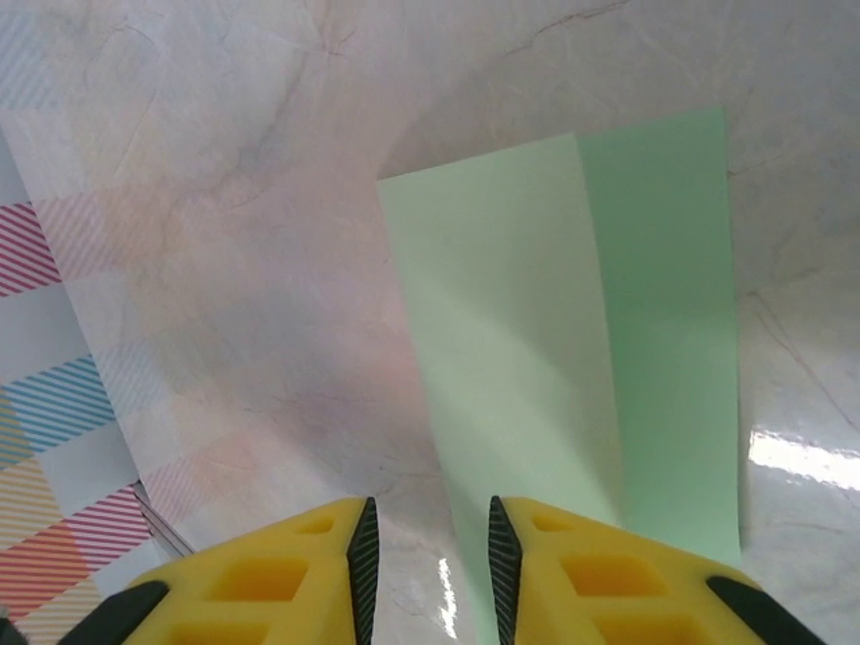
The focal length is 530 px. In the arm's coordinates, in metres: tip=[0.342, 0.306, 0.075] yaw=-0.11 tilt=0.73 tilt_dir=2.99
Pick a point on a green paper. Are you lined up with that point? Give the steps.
Green paper: pixel (655, 175)
Going straight down, the gripper lands at: (596, 382)
Error right in the image: about 0.007 m
Error up in the image: about 0.052 m
Image right, in the arm's axes = (cos(yaw), sin(yaw)) = (cos(-0.11), sin(-0.11)) = (0.994, -0.110)
Image up, in the arm's axes = (-sin(yaw), cos(yaw)) = (0.110, 0.994)
Move = error right * image right + error up * image up = 0.007 * (0.994, -0.110) + 0.052 * (0.110, 0.994) = (0.013, 0.051) m
New position = tip + move = (0.342, 0.306) + (0.013, 0.051) = (0.355, 0.357) m
Length of the move = sqrt(0.013^2 + 0.051^2) = 0.053 m
Lined up (within 0.02 m)? 0.053 >= 0.02, so no
